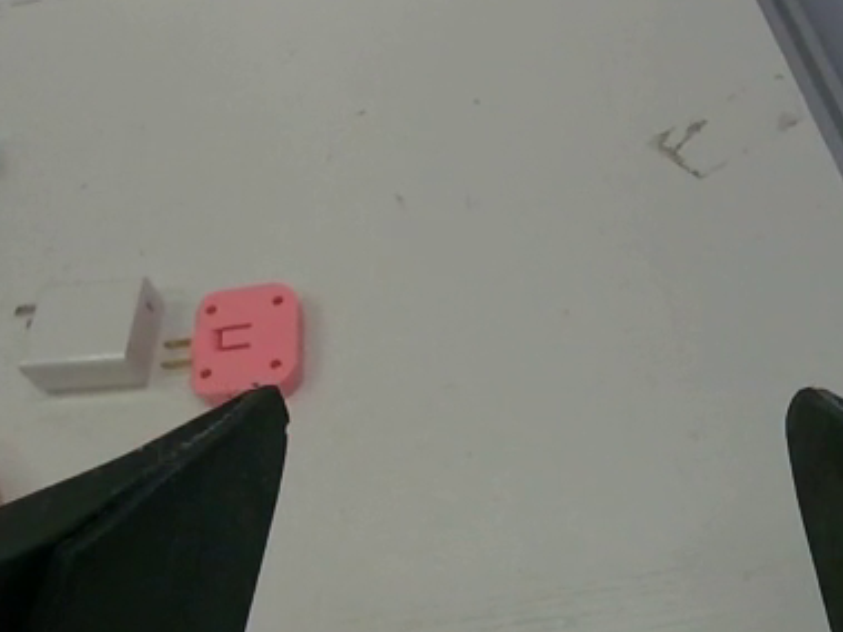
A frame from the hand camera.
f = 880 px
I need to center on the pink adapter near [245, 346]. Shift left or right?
Left
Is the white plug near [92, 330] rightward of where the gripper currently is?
No
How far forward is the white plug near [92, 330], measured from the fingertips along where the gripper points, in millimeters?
193 mm
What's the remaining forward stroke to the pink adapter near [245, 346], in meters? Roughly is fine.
0.19 m
